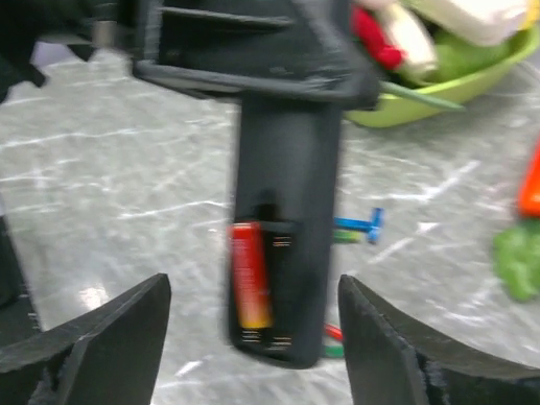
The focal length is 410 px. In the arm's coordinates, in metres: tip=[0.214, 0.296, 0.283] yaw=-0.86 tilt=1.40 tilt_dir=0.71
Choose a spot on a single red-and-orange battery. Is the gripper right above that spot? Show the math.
Single red-and-orange battery: at (250, 268)
Where the gripper would land: (254, 299)
Error right in the image ≈ -0.001 m
Error up in the image ≈ 0.011 m
Image right, in the arm's axes = (cos(yaw), sin(yaw)) = (cos(-0.86), sin(-0.86)) = (0.652, -0.758)
Image up, in the arm's axes = (-sin(yaw), cos(yaw)) = (0.758, 0.652)
Move = error right · image right + error up · image up = -0.001 · (0.652, -0.758) + 0.011 · (0.758, 0.652) = (0.008, 0.008) m
Goal = tip + move = (0.214, 0.296) + (0.008, 0.008) = (0.222, 0.304) m
Distance to move = √(0.008² + 0.008²) = 0.011 m
Lined up (within 0.02 m)? 0.011 < 0.02, so yes
